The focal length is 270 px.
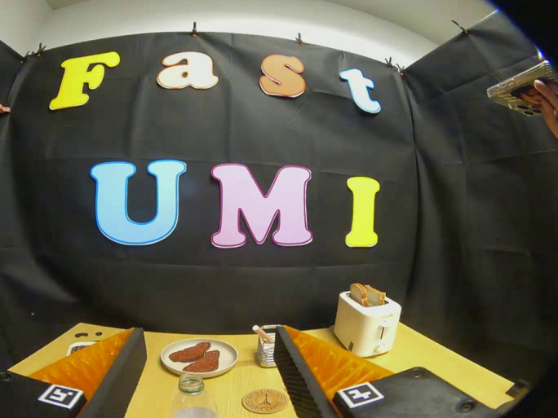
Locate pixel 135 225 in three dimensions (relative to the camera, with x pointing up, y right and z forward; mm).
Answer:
(-55, -438, 737)

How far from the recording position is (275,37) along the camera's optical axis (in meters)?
1.003

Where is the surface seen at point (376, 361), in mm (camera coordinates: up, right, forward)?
(-446, 289, 568)

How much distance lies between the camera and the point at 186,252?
78.4 cm

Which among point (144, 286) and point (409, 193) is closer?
point (144, 286)

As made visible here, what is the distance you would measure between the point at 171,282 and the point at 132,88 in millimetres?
804

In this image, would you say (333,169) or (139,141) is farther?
(333,169)

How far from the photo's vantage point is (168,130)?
801 millimetres

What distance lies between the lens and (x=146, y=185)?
0.760 meters

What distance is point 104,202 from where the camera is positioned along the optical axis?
2.324 feet

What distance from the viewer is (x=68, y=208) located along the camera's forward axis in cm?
66.8

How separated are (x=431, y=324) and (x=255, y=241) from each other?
37.88 inches

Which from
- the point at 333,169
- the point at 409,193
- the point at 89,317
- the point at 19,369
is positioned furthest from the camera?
the point at 409,193

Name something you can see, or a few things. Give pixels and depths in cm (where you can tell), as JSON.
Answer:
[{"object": "plate", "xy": [200, 357], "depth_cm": 57.6}, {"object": "small cup", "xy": [267, 346], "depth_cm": 56.4}, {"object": "round coaster", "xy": [264, 401], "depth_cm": 39.3}, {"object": "toaster", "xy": [367, 322], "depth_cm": 59.7}, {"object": "bottle", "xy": [195, 416]}]

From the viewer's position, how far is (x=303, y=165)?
951 millimetres

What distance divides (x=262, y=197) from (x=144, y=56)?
31.44 inches

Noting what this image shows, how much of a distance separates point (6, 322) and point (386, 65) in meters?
2.299

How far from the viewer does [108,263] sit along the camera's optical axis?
70.1 centimetres
